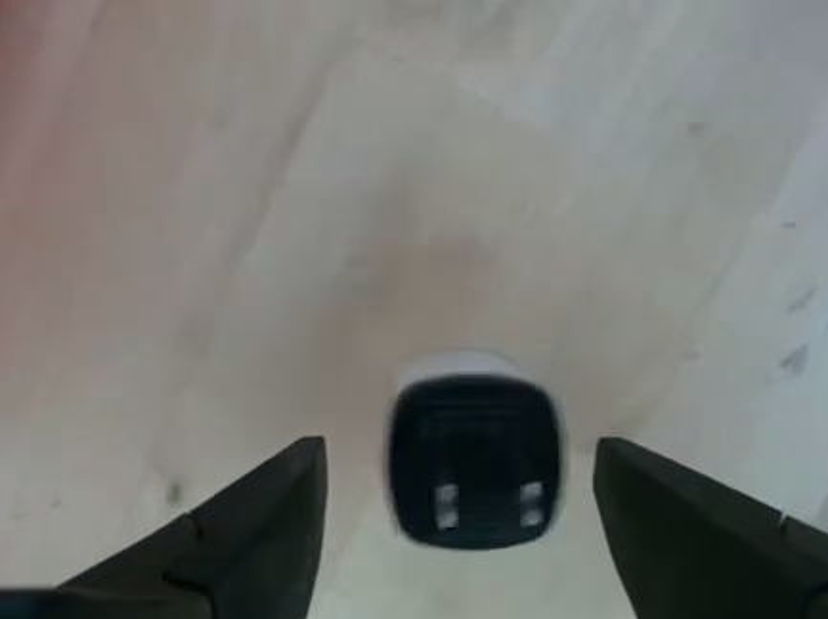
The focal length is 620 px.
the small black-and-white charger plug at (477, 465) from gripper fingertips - 0.3 cm.
